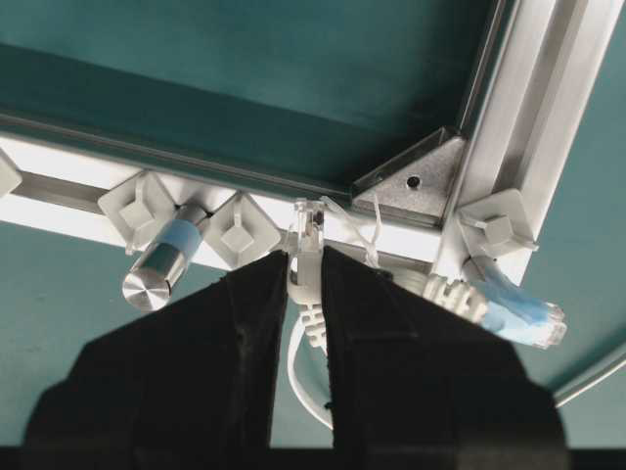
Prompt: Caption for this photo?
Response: A black gripper works beside a metal frame fitted with pale cable mounts and connectors.

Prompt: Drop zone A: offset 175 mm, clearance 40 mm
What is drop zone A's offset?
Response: The offset for drop zone A is 175 mm.

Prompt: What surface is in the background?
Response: A plain dark teal surface

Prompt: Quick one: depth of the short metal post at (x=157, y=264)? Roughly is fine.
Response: That's 16 cm.

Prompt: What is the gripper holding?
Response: It appears to be holding a small white and clear connector between its black fingers.

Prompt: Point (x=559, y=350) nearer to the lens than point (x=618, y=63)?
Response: No

